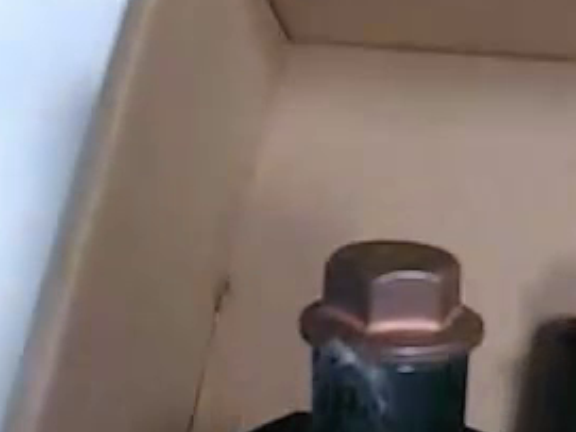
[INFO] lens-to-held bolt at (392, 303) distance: 115 millimetres
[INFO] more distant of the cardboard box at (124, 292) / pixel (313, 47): Pixel (313, 47)
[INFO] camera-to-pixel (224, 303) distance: 185 millimetres
